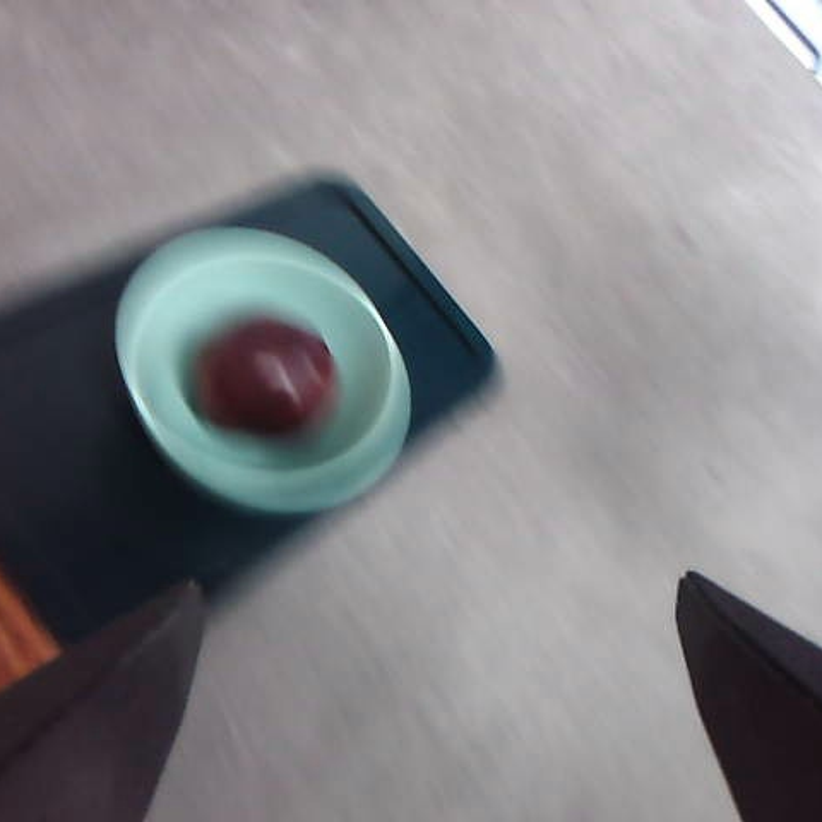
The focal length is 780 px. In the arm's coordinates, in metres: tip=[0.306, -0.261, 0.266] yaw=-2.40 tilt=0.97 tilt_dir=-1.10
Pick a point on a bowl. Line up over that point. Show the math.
Bowl: pixel (214, 278)
Going straight down, the gripper lands at: (229, 787)
Offset right in the picture ≈ -0.044 m
Offset up in the picture ≈ 0.208 m
Picture right, in the arm's axes = (cos(yaw), sin(yaw)) = (cos(-2.40), sin(-2.40)) = (-0.737, -0.675)
Picture up, in the arm's axes = (-sin(yaw), cos(yaw)) = (0.675, -0.737)
Move = offset right · picture right + offset up · picture up = -0.044 · (-0.737, -0.675) + 0.208 · (0.675, -0.737) = (0.173, -0.124) m
New position = tip + move = (0.306, -0.261) + (0.173, -0.124) = (0.479, -0.385) m
Length of the move = √(0.173² + (-0.124)²) = 0.213 m
Lined up to begin with (within 0.02 m)? 0.213 ≥ 0.02, so no
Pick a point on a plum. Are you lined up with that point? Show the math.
Plum: pixel (264, 375)
Going straight down, the gripper lands at: (229, 787)
Offset right in the picture ≈ -0.015 m (as if seen from straight overhead; perspective puts the point's pixel right of the landing spot)
Offset up in the picture ≈ 0.159 m
Picture right, in the arm's axes = (cos(yaw), sin(yaw)) = (cos(-2.40), sin(-2.40)) = (-0.737, -0.675)
Picture up, in the arm's axes = (-sin(yaw), cos(yaw)) = (0.675, -0.737)
Move = offset right · picture right + offset up · picture up = -0.015 · (-0.737, -0.675) + 0.159 · (0.675, -0.737) = (0.118, -0.107) m
New position = tip + move = (0.306, -0.261) + (0.118, -0.107) = (0.424, -0.368) m
Length of the move = √(0.118² + (-0.107)²) = 0.159 m
Lined up (within 0.02 m)? 0.159 ≥ 0.02, so no
